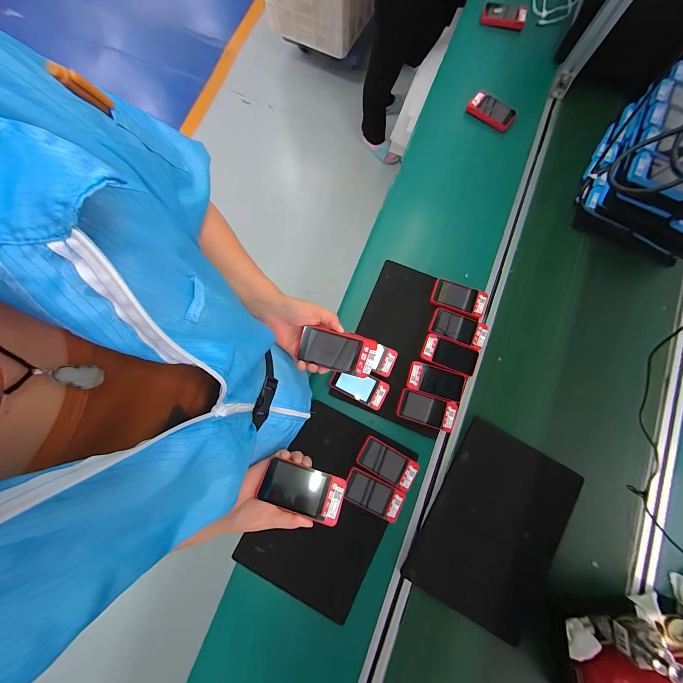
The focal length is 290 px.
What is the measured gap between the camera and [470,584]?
1.740 feet

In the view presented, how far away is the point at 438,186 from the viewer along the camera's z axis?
82.9 centimetres

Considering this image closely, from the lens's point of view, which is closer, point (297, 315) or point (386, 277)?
point (297, 315)

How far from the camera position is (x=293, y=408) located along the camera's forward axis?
0.434 meters

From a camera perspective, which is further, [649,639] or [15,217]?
[649,639]

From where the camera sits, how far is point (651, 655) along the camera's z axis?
47.0 cm

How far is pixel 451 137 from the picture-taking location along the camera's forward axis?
0.782 meters

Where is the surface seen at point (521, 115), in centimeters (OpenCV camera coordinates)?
(47.8, -59.9, 75.9)

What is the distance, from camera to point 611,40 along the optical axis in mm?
715

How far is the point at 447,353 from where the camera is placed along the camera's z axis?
0.621 metres

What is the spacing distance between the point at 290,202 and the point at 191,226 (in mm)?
1779

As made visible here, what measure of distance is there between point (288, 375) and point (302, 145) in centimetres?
180.9

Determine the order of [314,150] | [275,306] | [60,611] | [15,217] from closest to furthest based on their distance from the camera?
1. [15,217]
2. [60,611]
3. [275,306]
4. [314,150]

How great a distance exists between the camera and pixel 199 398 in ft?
0.861

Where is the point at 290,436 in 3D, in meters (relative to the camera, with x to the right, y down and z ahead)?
(-0.082, 0.151, 0.457)

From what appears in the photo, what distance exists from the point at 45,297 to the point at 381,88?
6.523ft

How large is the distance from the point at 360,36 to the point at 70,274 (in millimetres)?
1944

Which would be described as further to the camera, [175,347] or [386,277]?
[386,277]

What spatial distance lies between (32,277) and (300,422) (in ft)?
1.263

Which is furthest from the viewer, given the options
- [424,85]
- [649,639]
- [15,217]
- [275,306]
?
[424,85]

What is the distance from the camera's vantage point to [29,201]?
0.136 m

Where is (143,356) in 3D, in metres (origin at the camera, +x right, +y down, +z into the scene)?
(-0.116, 0.009, 0.168)

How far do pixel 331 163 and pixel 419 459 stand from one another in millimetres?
1766
